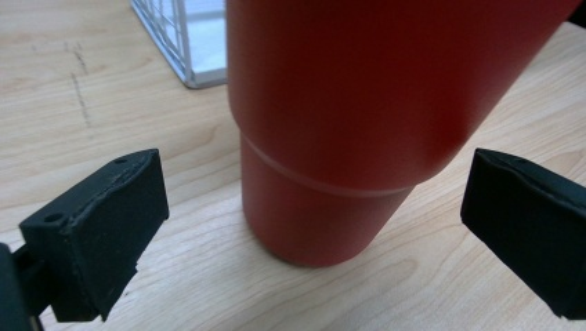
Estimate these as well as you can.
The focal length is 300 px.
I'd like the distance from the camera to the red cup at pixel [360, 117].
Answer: Around 71mm.
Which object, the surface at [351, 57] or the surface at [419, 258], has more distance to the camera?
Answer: The surface at [419, 258].
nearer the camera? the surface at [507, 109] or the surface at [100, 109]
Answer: The surface at [100, 109].
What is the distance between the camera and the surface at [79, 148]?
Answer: Around 163mm.
